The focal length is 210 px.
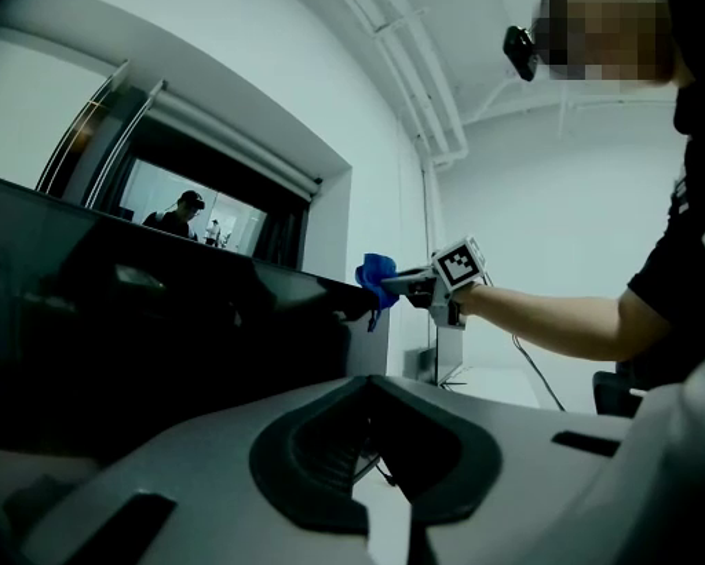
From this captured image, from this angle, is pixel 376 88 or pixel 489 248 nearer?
pixel 376 88

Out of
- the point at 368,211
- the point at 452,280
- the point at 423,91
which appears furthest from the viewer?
the point at 423,91

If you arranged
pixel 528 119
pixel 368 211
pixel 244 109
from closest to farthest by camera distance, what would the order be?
pixel 244 109, pixel 368 211, pixel 528 119

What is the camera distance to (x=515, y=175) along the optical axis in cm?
150.8

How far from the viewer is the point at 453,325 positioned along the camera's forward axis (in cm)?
35.8

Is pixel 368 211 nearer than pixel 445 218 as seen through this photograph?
Yes

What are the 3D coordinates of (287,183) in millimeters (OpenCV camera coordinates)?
(-273, -403, 791)

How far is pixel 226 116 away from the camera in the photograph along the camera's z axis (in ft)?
1.693

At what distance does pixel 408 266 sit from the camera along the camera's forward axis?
1.245 metres

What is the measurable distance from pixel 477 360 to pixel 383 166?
1657 mm

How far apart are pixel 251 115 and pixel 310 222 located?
1.573ft

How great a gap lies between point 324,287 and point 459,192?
2.114 m

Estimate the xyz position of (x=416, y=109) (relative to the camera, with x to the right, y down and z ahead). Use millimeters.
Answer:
(513, -1450, 1375)

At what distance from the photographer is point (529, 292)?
1360 mm

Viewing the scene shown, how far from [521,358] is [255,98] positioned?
2.192 m

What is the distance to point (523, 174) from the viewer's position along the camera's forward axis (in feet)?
4.792

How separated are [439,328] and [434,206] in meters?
1.251

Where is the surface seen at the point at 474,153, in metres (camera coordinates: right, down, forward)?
(1.283, -1.383, 1.778)

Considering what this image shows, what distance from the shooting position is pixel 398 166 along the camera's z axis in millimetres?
1290

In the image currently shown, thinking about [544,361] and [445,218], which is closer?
[544,361]

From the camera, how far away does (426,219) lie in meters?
1.706

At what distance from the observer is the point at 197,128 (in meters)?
0.485

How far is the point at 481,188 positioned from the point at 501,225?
44.7 centimetres
